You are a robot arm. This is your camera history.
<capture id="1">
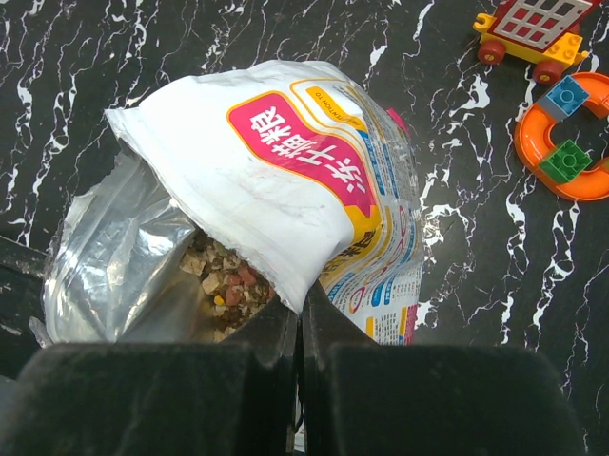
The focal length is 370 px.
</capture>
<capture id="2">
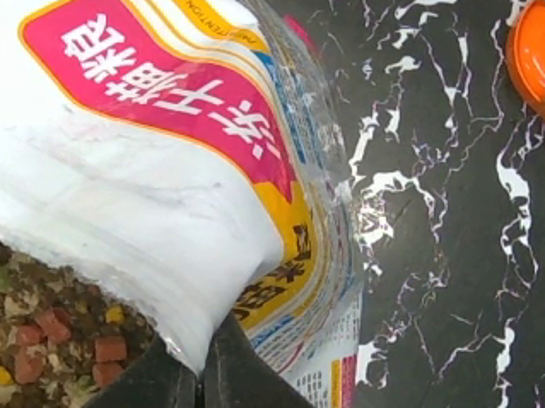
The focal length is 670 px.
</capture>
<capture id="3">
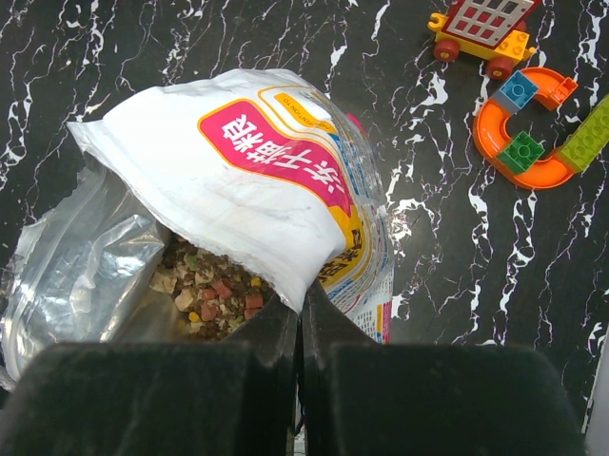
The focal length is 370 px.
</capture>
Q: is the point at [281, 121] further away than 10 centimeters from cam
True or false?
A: true
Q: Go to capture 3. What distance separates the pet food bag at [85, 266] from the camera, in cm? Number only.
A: 20.3
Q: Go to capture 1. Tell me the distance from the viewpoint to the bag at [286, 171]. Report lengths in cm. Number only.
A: 14.9
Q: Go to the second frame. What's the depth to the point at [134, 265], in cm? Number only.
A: 11.4
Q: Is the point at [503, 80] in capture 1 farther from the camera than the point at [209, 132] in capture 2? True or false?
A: true
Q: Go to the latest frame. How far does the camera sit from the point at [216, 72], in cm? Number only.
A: 44.1
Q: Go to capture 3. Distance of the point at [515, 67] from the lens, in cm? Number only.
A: 43.7
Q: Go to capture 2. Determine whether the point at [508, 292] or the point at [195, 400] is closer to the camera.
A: point at [195, 400]
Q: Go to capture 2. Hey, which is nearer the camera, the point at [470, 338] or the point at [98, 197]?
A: point at [98, 197]
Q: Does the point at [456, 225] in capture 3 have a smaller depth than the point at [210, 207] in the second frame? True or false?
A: false
